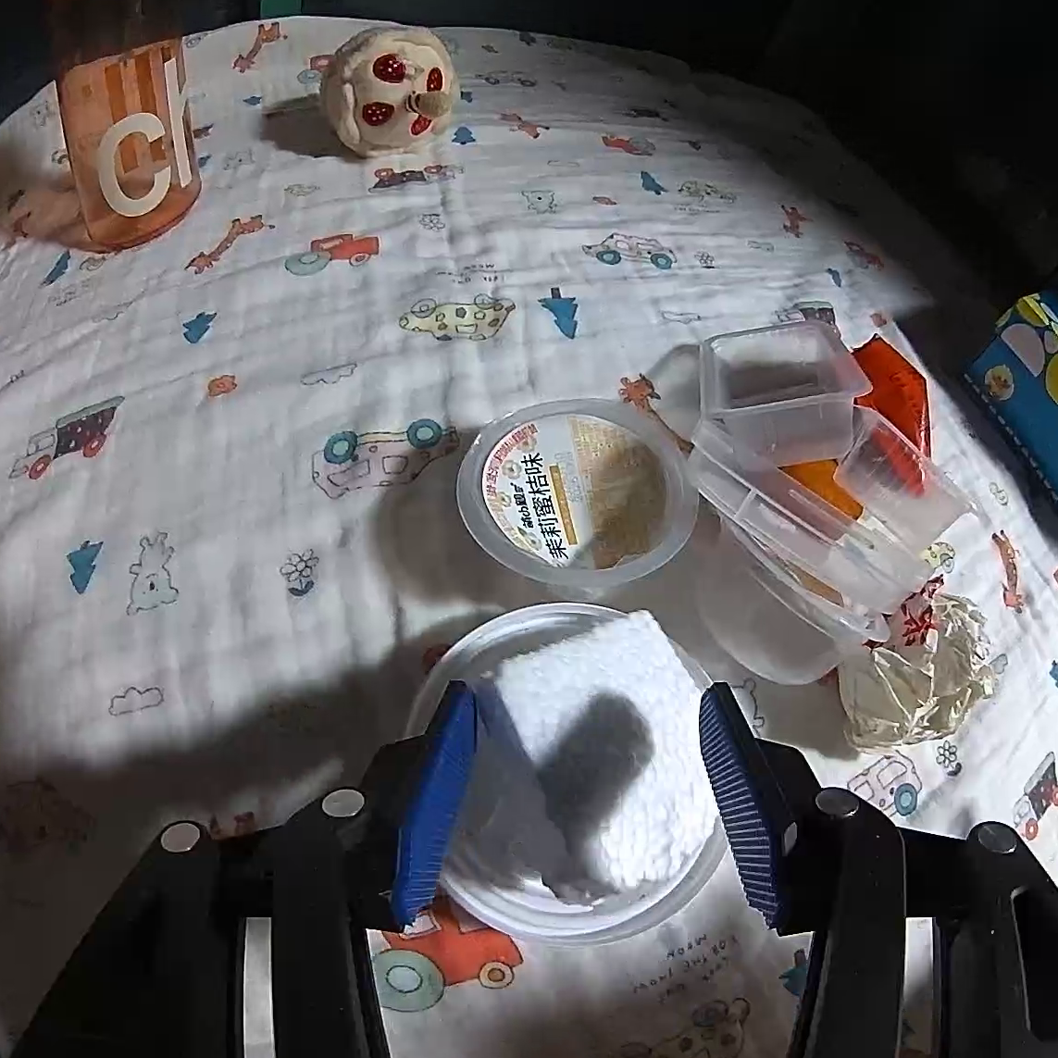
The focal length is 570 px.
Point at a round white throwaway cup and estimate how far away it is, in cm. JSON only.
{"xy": [525, 911], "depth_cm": 11.9}
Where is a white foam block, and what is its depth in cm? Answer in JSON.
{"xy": [602, 706], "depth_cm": 12.8}
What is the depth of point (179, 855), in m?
0.058
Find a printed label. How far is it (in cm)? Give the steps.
Position in the image: (576, 489)
Edge pixels: (482, 484), (664, 496)
Size in the image = √((664 - 482)² + (496 - 484)²) = 182 px
Physical size ≈ 5.4 cm
Distance from the camera = focal length × physical size / size in the image = 570 × 5.4 / 182 = 16.9 cm
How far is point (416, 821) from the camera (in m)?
0.072
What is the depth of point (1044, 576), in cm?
25.5
